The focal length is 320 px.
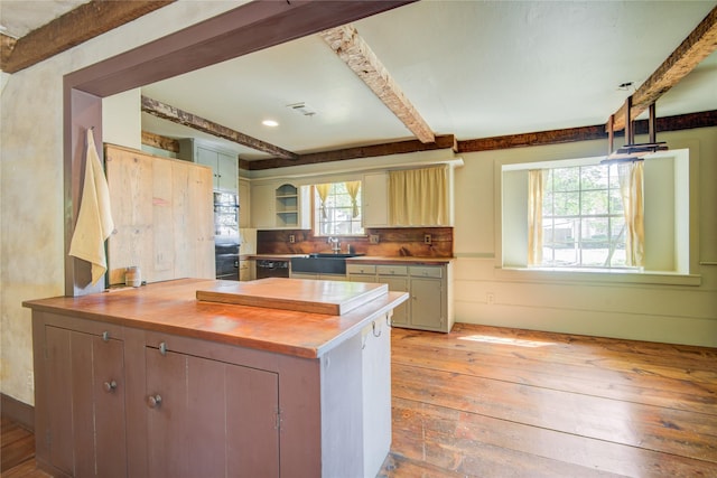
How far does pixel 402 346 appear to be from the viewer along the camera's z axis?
11.5 ft

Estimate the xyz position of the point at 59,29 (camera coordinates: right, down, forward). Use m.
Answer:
(-1.70, -1.19, 1.83)

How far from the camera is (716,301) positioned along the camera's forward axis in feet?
11.1

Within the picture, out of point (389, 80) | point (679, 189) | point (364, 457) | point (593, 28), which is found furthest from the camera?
point (679, 189)

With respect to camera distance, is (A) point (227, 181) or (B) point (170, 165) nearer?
(B) point (170, 165)

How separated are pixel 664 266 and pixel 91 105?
18.7ft

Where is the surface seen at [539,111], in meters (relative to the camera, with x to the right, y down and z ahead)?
(1.84, -1.30, 3.28)

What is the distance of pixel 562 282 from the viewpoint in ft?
12.9

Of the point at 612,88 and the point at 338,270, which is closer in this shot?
the point at 612,88

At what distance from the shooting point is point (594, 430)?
6.69ft

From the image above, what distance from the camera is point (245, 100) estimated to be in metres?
2.90

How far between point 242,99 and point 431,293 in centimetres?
292

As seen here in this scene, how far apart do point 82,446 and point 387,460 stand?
1505mm

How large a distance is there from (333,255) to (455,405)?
2.98m

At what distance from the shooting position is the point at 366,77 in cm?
229

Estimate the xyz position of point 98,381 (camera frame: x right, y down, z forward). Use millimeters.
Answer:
(-1182, 646, 1461)

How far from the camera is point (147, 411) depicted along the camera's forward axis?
1.32 m

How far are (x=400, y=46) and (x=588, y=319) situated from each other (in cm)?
375

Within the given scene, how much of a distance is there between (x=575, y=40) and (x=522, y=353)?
276cm

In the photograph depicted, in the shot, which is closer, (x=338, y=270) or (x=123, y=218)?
(x=123, y=218)

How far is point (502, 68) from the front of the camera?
2.38 meters

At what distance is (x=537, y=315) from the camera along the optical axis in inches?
159

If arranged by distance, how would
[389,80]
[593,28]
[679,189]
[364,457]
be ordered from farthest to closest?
[679,189] → [389,80] → [593,28] → [364,457]
